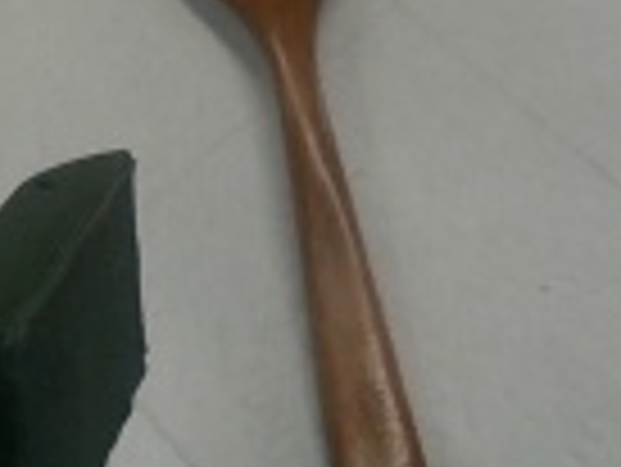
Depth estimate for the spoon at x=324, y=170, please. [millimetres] 184
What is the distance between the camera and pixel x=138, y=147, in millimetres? 194
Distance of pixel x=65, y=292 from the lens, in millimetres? 80
